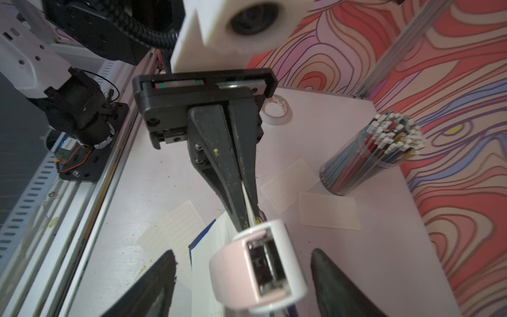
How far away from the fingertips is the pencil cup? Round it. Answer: The fingertips are 0.33 metres from the pencil cup.
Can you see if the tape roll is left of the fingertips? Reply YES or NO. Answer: NO
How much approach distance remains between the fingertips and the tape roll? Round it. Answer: 0.42 metres from the fingertips.
